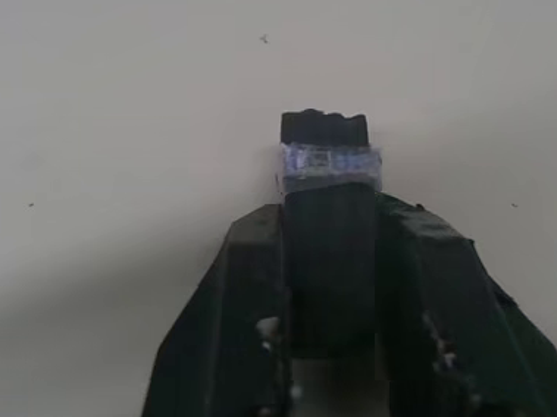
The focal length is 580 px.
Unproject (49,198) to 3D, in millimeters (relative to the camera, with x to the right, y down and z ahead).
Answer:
(-45, -2, 114)

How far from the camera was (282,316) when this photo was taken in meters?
0.07

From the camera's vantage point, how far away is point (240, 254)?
76mm

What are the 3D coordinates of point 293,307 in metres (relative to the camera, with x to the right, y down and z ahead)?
(0.002, 0.014, 0.086)

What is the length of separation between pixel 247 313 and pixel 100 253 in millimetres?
50

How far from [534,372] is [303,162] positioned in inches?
1.80

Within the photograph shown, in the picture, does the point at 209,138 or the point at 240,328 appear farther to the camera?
the point at 209,138

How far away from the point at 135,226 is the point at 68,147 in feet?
0.08

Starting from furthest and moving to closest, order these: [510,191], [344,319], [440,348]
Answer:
[510,191]
[344,319]
[440,348]

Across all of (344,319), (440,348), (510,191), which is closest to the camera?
(440,348)

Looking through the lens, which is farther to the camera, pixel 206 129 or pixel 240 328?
pixel 206 129

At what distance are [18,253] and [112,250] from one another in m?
0.02

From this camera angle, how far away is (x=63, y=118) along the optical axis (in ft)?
0.41

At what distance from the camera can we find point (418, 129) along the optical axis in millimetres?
122

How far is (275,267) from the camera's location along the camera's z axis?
0.240 ft

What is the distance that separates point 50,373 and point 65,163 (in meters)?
0.04

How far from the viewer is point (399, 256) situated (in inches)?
3.10

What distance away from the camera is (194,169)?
11.7cm

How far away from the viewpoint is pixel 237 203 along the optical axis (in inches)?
4.41

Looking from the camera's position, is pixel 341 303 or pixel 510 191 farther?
pixel 510 191

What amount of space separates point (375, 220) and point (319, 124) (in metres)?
0.02

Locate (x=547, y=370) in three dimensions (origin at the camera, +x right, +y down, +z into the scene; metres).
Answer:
(0.029, 0.018, 0.064)

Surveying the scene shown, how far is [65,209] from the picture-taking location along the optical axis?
0.11 meters
